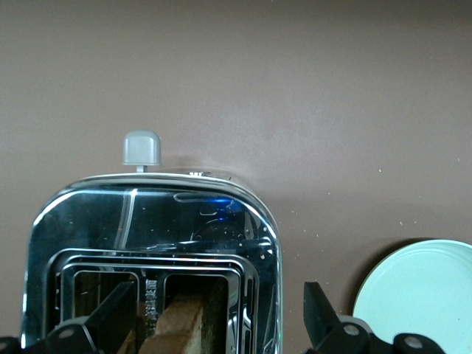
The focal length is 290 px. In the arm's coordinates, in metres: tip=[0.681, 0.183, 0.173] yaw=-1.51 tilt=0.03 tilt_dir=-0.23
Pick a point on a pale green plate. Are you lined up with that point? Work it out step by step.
Pale green plate: pixel (417, 291)
Spot straight below the gripper: (221, 279)
Offset right in the image: about 0.230 m
Offset up in the image: about -0.091 m
Image right, in the arm's axes = (cos(yaw), sin(yaw)) = (cos(-1.51), sin(-1.51)) = (0.061, -0.998)
Image up, in the arm's axes = (-sin(yaw), cos(yaw)) = (0.998, 0.061)
Move = offset right * image right + offset up * image up = 0.230 * (0.061, -0.998) + (-0.091) * (0.998, 0.061) = (-0.077, -0.235) m
Target = tip + move = (0.681, 0.183) + (-0.077, -0.235) = (0.604, -0.052) m
Length of the move = sqrt((-0.077)^2 + (-0.235)^2) = 0.247 m
Lined up (within 0.02 m)? 0.247 >= 0.02, so no
